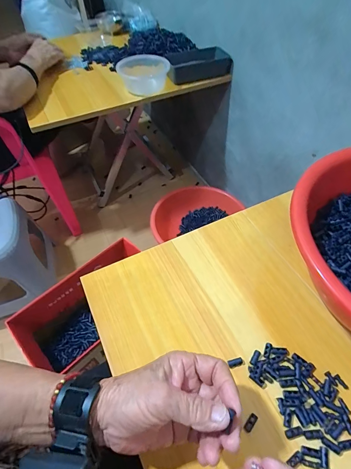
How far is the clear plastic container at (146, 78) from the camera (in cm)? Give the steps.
Endpoints: (115, 68), (170, 68)
Real size ≈ 16.1 cm
Apparent size = 170 - 115 = 55 px
Focal length ≈ 280 px
Distance from the camera = focal length * real size / apparent size = 280 * 16.1 / 55 = 82.0 cm
